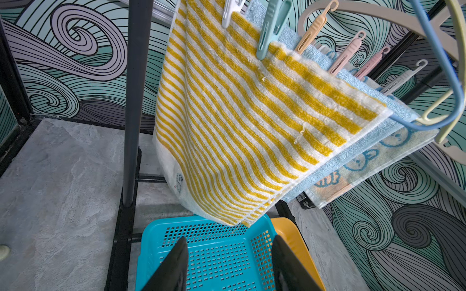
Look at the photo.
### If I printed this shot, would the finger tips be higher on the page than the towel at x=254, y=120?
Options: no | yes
no

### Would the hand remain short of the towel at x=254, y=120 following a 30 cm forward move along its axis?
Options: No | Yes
No

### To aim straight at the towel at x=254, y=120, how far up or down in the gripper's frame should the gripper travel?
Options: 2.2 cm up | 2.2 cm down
2.2 cm up

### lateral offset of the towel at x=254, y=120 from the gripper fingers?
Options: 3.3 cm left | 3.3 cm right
3.3 cm right

